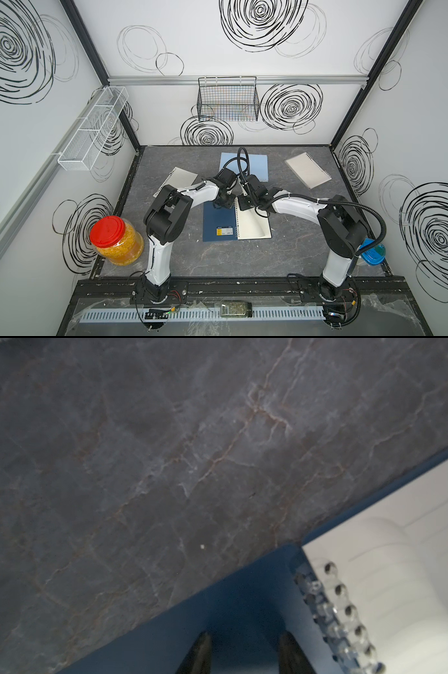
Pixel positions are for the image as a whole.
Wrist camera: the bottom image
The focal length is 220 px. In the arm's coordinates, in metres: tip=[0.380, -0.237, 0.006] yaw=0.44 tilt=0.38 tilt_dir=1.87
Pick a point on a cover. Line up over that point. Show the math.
Cover: pixel (156, 662)
Going straight down, the gripper lands at: (246, 636)
Gap right in the picture ≈ -0.040 m
Gap up in the picture ≈ -0.011 m
Picture right, in the arm's axes = (cos(yaw), sin(yaw)) = (cos(0.44), sin(0.44)) = (0.905, 0.426)
Picture up, in the arm's axes = (-sin(yaw), cos(yaw)) = (-0.426, 0.905)
Move = gap right × picture right + gap up × picture up = -0.040 × (0.905, 0.426) + (-0.011) × (-0.426, 0.905) = (-0.032, -0.027) m
New position = tip + move = (0.380, -0.237) + (-0.032, -0.027) = (0.348, -0.264) m
Length of the move = √((-0.032)² + (-0.027)²) = 0.042 m
Lined up to begin with (within 0.02 m)? 0.042 ≥ 0.02, so no
